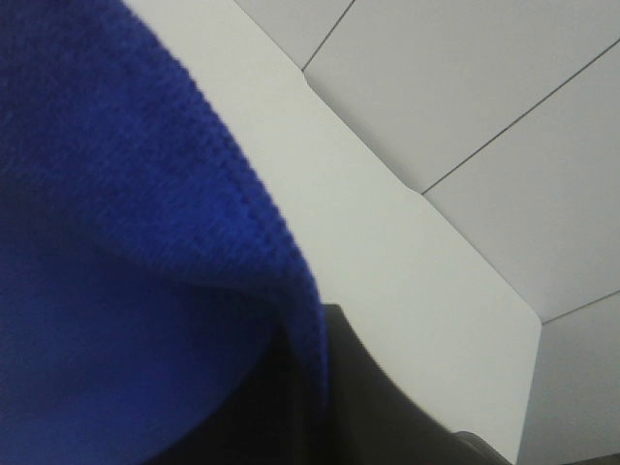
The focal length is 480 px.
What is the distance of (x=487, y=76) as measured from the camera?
827mm

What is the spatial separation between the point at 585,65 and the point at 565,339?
56.3 cm

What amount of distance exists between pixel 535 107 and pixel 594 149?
119 mm

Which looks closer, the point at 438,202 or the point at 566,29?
the point at 566,29

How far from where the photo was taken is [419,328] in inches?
32.07

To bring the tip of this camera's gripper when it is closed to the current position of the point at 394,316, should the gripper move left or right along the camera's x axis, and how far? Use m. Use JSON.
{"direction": "right", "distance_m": 0.139}

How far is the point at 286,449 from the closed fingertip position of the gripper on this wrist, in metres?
0.058

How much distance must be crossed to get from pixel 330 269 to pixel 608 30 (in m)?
0.537

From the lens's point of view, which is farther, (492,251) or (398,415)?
(492,251)

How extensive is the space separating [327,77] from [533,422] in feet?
2.428

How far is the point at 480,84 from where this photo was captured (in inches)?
33.15

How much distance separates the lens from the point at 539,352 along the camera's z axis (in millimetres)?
967

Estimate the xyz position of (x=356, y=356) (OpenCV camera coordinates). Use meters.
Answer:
(0.009, 0.027, 0.093)

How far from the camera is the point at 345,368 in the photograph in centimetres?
8.9

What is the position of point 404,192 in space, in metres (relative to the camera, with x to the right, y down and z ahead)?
(0.198, -0.049, 1.015)

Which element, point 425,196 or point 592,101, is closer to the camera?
point 592,101

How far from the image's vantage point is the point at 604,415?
2.960ft

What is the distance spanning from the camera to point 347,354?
0.310ft

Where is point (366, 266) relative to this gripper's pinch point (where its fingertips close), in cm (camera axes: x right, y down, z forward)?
(9.6, 5.6, 70.8)

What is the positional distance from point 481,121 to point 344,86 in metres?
0.274

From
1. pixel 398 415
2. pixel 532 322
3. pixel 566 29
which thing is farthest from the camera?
pixel 532 322

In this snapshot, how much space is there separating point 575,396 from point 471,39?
27.26 inches

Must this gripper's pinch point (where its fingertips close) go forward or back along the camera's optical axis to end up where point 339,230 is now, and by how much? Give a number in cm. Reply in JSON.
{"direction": "forward", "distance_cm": 71.9}

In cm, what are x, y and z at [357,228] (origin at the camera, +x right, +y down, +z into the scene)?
(8.6, 2.2, 86.9)

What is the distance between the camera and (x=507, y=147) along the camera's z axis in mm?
883

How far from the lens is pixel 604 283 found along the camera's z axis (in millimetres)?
938

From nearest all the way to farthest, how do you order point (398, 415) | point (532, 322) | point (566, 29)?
point (398, 415) < point (566, 29) < point (532, 322)
